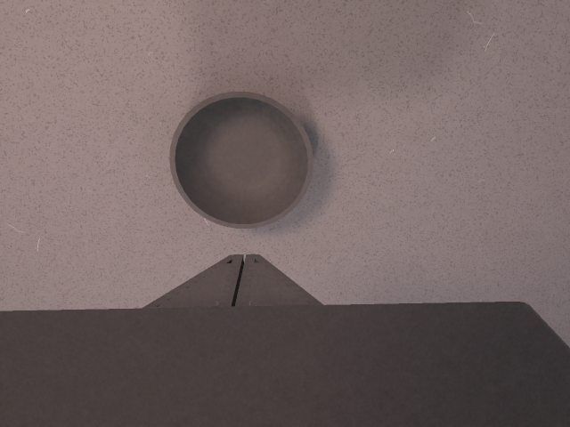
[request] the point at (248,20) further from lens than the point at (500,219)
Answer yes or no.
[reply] No.
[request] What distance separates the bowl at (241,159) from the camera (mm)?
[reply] 244
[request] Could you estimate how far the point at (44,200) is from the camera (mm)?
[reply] 254
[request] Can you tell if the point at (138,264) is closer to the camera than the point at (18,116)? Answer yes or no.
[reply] No.
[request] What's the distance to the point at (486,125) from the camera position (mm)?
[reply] 245
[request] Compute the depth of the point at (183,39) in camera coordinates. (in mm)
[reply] 218
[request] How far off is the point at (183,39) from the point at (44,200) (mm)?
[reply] 135
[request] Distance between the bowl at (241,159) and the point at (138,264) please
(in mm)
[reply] 106
